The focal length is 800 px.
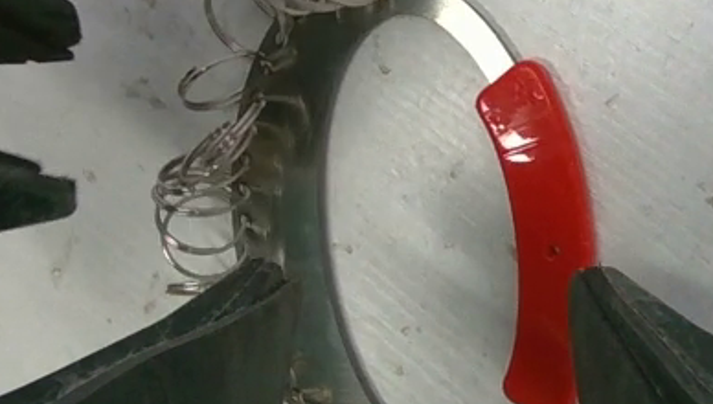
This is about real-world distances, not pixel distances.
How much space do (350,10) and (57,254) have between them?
126 millimetres

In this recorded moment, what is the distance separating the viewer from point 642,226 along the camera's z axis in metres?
0.17

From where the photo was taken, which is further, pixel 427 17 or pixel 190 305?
pixel 427 17

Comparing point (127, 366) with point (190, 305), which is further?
point (190, 305)

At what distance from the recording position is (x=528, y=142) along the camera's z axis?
171 mm

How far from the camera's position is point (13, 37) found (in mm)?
167

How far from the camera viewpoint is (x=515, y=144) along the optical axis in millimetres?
172

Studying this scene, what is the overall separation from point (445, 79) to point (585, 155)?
0.119ft

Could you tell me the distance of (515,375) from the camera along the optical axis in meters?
0.18

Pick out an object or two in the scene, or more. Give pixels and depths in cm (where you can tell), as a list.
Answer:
- keyring (305,182)
- red segment (537,219): 17.3 cm

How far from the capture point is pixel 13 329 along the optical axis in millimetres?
271

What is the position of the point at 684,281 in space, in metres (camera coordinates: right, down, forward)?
(0.069, 0.017, 0.162)

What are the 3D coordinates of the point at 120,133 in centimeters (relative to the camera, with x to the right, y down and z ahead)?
(-6.5, -1.9, 23.2)

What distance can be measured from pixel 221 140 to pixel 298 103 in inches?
1.05

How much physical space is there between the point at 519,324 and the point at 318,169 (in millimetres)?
62

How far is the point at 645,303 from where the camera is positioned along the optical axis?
11.2cm

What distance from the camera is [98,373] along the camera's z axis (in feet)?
0.31

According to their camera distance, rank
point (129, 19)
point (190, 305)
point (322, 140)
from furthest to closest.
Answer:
1. point (129, 19)
2. point (322, 140)
3. point (190, 305)
